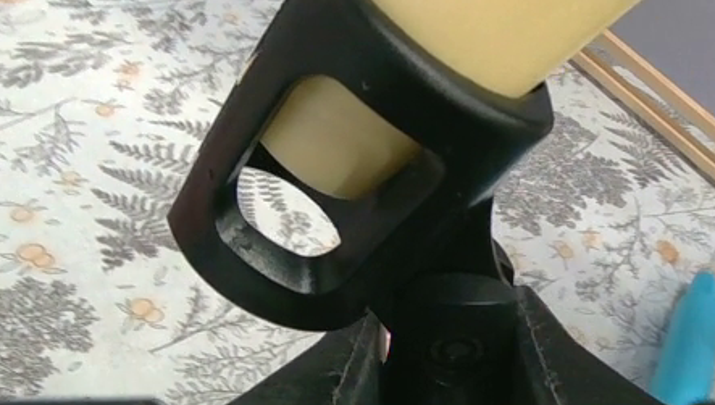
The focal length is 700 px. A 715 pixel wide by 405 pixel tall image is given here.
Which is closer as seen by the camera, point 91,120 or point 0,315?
point 0,315

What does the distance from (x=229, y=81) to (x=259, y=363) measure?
0.691ft

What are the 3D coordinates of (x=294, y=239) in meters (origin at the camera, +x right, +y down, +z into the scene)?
(-0.034, 0.021, 0.411)

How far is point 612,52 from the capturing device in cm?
59.0

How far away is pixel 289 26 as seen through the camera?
0.260 feet

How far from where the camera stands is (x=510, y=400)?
0.386 ft

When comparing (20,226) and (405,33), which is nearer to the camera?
(405,33)

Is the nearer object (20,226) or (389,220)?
(389,220)

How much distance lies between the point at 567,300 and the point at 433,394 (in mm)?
344

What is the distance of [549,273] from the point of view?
1.462 ft

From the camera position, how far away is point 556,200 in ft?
1.620

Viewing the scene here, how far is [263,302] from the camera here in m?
0.097

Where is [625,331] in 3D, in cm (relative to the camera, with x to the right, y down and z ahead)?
(17.3, 8.4, 42.8)

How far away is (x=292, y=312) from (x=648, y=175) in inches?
20.15

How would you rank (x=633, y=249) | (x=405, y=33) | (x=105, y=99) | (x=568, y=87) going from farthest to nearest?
(x=568, y=87)
(x=633, y=249)
(x=105, y=99)
(x=405, y=33)

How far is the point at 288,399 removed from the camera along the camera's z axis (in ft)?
0.283

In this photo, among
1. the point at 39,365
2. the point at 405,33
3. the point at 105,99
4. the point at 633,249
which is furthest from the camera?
the point at 633,249

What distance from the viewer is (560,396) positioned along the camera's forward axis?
0.082m

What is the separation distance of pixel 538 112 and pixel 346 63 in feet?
0.076

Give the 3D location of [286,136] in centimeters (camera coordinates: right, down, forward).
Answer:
(-0.8, -0.8, 8.8)

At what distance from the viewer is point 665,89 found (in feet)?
1.842

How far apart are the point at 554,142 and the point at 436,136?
1.595 ft

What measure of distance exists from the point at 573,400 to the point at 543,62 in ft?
0.132
